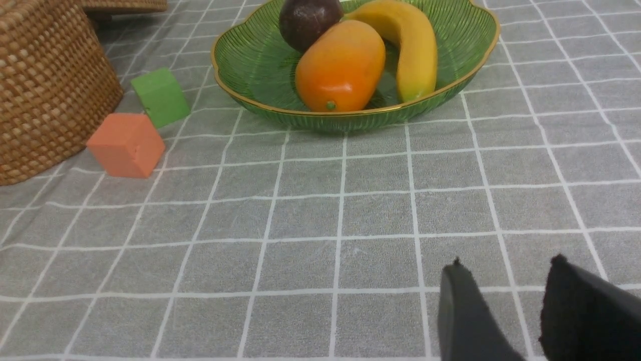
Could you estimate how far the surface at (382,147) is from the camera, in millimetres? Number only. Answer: 349
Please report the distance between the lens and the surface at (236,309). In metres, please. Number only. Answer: 0.261
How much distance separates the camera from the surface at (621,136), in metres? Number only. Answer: 0.322
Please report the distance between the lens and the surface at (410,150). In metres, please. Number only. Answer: 0.342
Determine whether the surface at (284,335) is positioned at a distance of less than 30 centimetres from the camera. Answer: yes
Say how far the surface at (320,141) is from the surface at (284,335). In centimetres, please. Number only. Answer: 16.9
